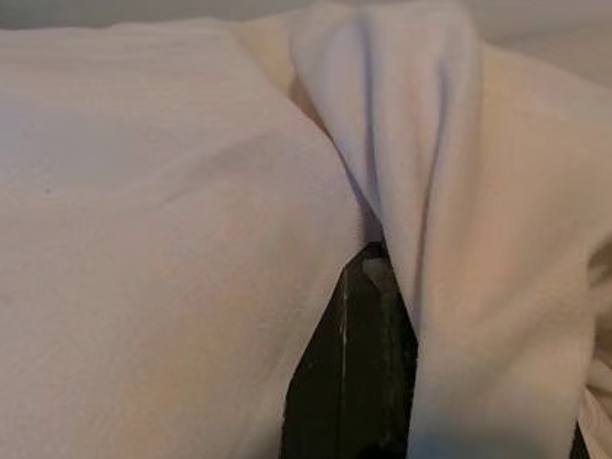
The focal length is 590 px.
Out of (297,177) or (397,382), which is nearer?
(397,382)

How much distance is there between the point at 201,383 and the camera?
0.085 m

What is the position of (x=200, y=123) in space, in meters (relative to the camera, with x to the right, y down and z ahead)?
(-0.020, -0.021, 0.114)

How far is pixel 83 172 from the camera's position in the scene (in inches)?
4.24

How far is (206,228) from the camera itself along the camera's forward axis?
0.332 feet

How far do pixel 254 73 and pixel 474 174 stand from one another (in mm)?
60

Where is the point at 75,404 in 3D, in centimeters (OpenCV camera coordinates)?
(-3.0, 2.2, 8.0)

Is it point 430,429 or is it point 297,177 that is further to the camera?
point 297,177

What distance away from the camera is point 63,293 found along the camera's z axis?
0.301ft

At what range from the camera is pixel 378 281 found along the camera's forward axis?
0.081 meters

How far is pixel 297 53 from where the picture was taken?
0.378ft

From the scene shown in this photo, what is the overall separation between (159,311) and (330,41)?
5.8 centimetres

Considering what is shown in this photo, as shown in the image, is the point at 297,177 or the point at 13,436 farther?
the point at 297,177

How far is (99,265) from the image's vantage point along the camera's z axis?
95 mm

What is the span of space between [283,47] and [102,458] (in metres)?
0.097

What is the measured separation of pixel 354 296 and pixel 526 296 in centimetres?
2.2

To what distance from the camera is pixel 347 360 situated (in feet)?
0.237

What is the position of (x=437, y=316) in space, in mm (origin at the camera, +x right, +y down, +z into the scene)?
(16, 10, 70)

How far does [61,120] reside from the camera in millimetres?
117
